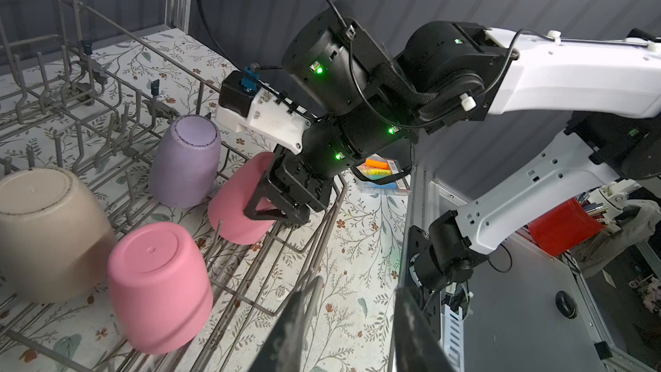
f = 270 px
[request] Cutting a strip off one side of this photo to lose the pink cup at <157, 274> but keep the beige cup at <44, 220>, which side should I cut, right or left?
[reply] Right.
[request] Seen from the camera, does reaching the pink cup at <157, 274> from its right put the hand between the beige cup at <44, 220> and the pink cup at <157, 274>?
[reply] No.
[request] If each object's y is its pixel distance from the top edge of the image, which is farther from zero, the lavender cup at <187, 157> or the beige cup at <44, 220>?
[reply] The beige cup.
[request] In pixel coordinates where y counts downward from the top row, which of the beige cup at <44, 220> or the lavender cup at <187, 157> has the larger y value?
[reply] The beige cup.
